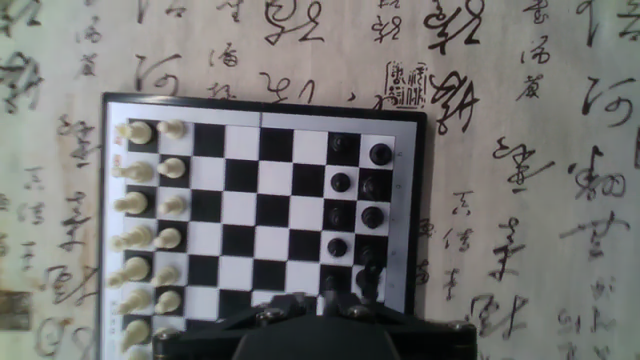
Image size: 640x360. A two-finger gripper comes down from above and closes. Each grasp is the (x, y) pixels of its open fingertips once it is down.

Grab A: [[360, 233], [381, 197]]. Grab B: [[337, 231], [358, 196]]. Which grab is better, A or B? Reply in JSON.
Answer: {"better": "A", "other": "misses"}

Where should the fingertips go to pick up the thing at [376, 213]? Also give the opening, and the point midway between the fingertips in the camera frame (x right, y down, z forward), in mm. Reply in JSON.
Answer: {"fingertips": [[330, 215], [413, 217]], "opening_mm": 56, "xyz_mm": [33, 28, 305]}

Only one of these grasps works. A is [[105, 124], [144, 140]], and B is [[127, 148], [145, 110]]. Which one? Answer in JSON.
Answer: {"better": "B", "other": "slips"}

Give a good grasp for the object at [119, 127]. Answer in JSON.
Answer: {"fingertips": [[133, 111], [139, 153]]}

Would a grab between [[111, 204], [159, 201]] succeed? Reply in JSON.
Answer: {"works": true}

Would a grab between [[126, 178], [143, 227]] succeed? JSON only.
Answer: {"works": false, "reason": "blocked"}

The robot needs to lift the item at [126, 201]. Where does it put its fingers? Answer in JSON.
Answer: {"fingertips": [[109, 202], [160, 204]]}

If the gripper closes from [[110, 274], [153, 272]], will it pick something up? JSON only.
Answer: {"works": true}

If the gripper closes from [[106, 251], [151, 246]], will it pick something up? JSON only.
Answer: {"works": false, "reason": "slips"}

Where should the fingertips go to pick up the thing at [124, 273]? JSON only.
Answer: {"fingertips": [[109, 268], [152, 273]]}

